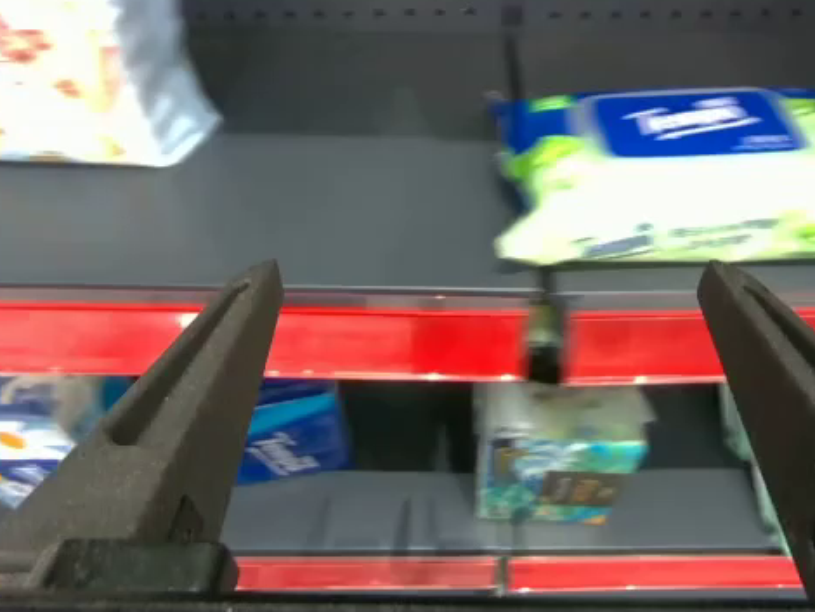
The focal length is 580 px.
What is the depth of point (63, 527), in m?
0.068
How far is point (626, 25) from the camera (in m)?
0.479
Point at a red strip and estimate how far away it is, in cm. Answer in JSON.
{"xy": [552, 574], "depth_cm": 61.0}
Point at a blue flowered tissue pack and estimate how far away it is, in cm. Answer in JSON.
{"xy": [562, 437], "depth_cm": 47.5}
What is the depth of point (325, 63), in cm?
44.2
